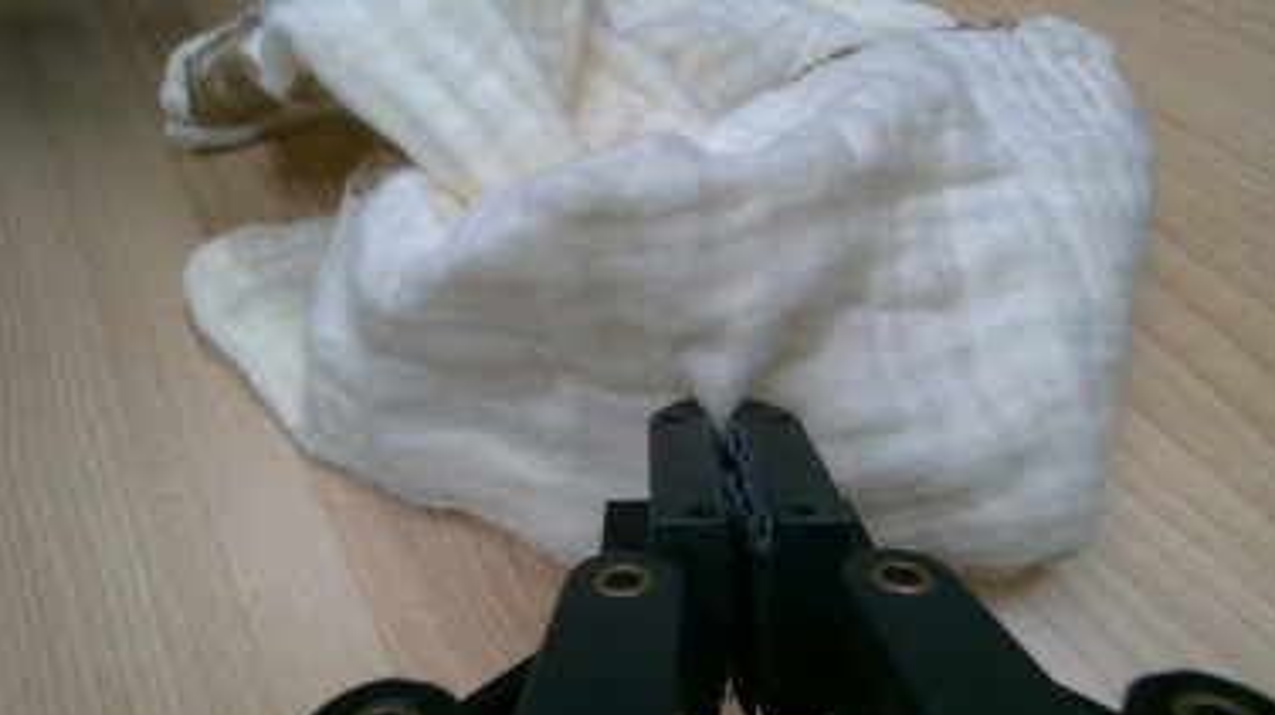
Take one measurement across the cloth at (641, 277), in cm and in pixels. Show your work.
Physical size ≈ 18.3 cm
Edges: (187, 266), (1126, 289)
Size in pixels = √((1126 - 187)² + (289 - 266)²) = 939 px
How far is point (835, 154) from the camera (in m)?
0.10
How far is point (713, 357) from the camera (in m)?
0.10
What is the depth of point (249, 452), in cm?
14.3
